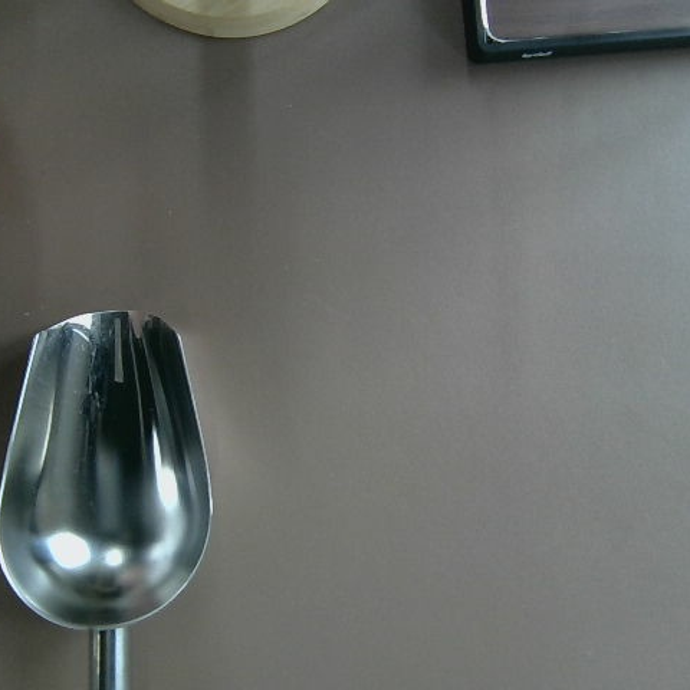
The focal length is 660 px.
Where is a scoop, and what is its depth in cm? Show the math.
Pixel: (104, 502)
Edges: (83, 628), (139, 313)
Span in pixels = √((139 - 83)² + (628 - 313)²) = 320 px
Physical span ≈ 14.9 cm
Distance from the camera = focal length × physical span / span in pixels = 660 × 14.9 / 320 = 30.7 cm
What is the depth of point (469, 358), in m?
0.35
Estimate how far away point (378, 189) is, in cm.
34.9
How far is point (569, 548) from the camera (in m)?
0.36
